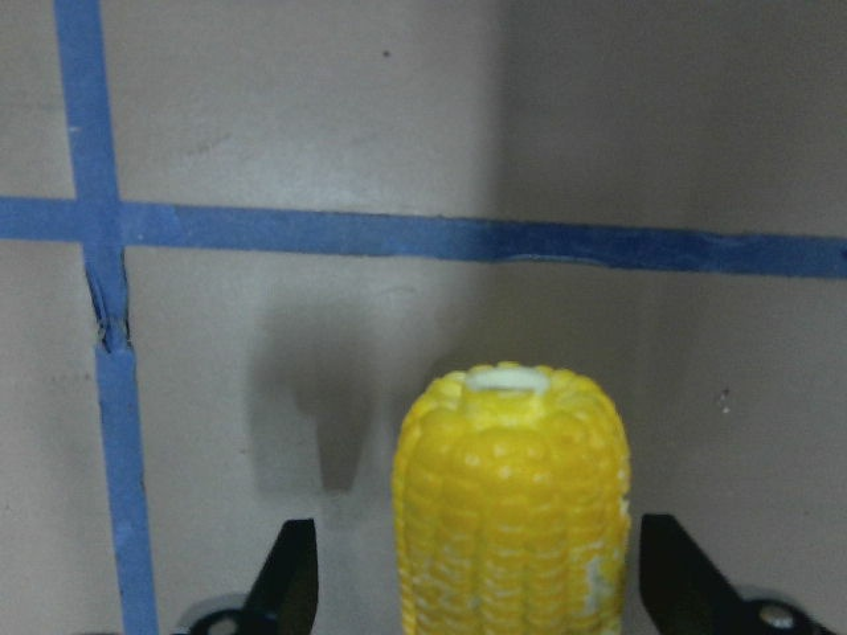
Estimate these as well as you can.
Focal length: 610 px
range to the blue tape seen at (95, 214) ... 14.1 centimetres
